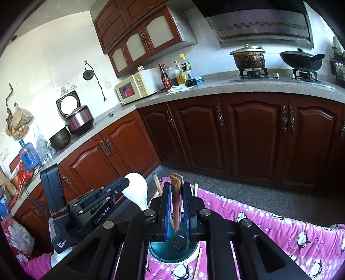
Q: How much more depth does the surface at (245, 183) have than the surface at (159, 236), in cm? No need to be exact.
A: 91
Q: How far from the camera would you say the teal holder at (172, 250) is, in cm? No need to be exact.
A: 24
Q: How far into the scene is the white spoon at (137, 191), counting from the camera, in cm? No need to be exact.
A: 24
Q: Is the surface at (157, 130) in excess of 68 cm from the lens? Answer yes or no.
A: yes
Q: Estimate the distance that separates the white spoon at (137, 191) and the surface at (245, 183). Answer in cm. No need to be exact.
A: 101
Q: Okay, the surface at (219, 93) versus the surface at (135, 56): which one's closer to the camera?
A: surface at (219, 93)
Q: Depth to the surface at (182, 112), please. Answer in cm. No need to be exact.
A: 91
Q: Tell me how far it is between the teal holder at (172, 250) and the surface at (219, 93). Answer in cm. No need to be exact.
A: 73
